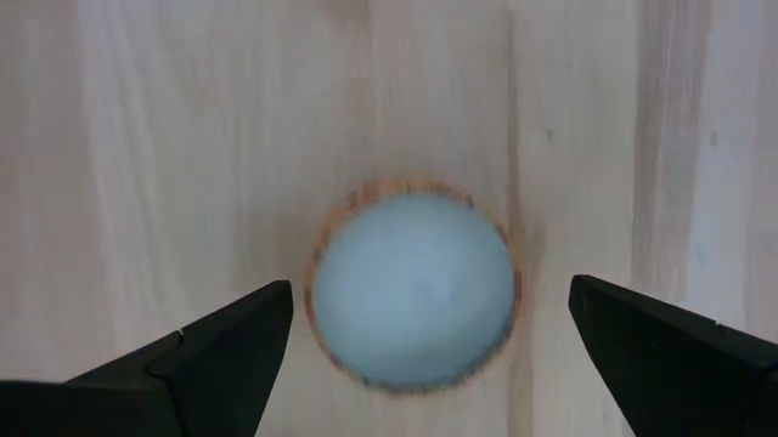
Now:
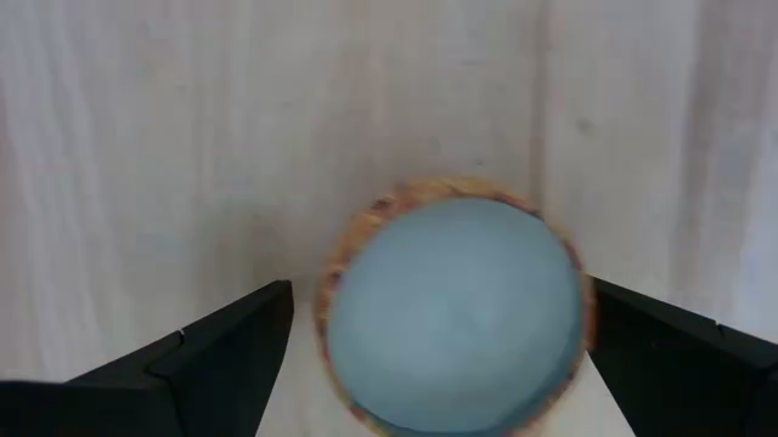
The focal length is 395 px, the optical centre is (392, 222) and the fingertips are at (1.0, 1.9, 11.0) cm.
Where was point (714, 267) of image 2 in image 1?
[666, 249]
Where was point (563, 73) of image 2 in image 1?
[531, 93]
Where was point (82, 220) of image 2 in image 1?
[144, 221]
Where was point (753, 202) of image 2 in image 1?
[695, 194]
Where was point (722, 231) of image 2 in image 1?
[671, 218]
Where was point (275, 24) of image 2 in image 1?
[297, 69]
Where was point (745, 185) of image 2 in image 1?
[688, 180]
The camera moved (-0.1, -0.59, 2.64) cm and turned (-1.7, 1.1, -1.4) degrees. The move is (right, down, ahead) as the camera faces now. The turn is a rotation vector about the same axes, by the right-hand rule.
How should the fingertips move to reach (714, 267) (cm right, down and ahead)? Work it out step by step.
Match in image 1: (666, 249)
Lens distortion: small
Without the rotation = (666, 249) rotated by (1.7, -1.1, 1.4) degrees = (654, 243)
Shift in x = 654 - 714 = -60 px
Pixels from centre = 654 - 392 = 262 px
Depth = (focal length * move right - pixels from centre * move ahead) / shift = (395 * (-0.1) - 262 * 2.64) / (-60) = (-39.5 - 691.68) / (-60) = -731.18 / (-60) = 12.2 cm
Right of the camera ≈ 10.1 cm
Down from the camera ≈ 1.4 cm
From the fingertips = (right, down, depth) - fingertips = (10.1, 1.4, 12.2) - (1.0, 1.9, 11.0) = (9.1, -0.5, 1.2) cm
Between the fingers? no
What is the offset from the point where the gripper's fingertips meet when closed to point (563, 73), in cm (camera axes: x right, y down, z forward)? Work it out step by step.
Match in image 1: (531, 93)
Lens distortion: small
Without the rotation = (531, 93) rotated by (1.7, -1.1, 1.4) degrees = (527, 84)
Shift in x = 527 - 563 = -36 px
Pixels from centre = 527 - 392 = 135 px
Depth = (focal length * move right - pixels from centre * move ahead) / shift = (395 * (-0.1) - 135 * 2.64) / (-36) = (-39.5 - 356.4) / (-36) = -395.9 / (-36) = 11.0 cm
Right of the camera = (x - centre x) * depth / focal length = (563 - 392) * 11.0 / 395 = 4.8 cm
Down from the camera = (y - centre y) * depth / focal length = (73 - 222) * 11.0 / 395 = -4.1 cm
From the fingertips = (right, down, depth) - fingertips = (4.8, -4.1, 11.0) - (1.0, 1.9, 11.0) = (3.8, -6.0, 0.0) cm
Between the fingers? no
